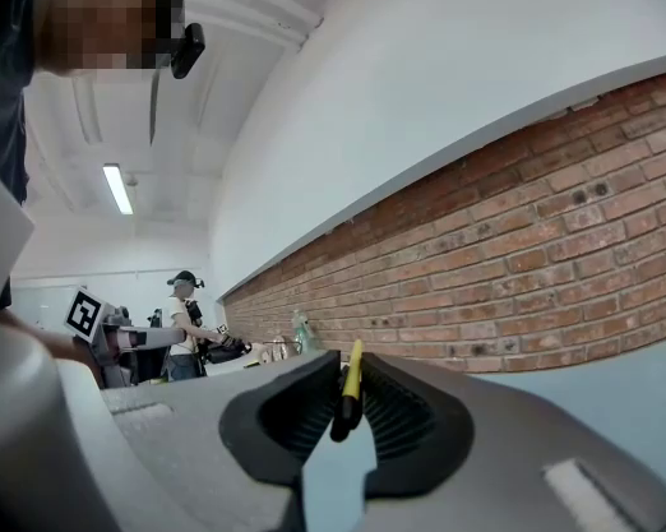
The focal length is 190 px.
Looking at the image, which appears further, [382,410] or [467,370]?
[467,370]

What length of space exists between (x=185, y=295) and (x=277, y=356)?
3.837 ft

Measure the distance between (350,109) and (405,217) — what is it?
18.47 inches

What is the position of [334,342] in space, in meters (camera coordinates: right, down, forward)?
(0.007, 0.403, 0.984)

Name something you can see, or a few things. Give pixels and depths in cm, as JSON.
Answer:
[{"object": "knife", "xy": [352, 369], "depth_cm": 10.8}]

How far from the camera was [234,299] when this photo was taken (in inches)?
105.32

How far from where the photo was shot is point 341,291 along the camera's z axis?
3.019 ft

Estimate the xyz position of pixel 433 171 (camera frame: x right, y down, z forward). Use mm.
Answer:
(300, -286, 505)

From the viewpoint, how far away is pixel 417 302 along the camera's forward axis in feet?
2.053

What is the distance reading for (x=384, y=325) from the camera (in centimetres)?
73.8

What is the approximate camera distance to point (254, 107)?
4.857ft

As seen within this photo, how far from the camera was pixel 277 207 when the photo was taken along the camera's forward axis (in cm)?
108.4

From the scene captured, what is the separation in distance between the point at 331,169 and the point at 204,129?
6.695 feet

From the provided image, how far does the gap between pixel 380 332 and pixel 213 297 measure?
3.682 m

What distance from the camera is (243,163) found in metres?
1.652

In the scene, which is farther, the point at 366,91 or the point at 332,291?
the point at 332,291

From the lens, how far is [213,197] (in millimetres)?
2951

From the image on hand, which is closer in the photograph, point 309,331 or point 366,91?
point 366,91
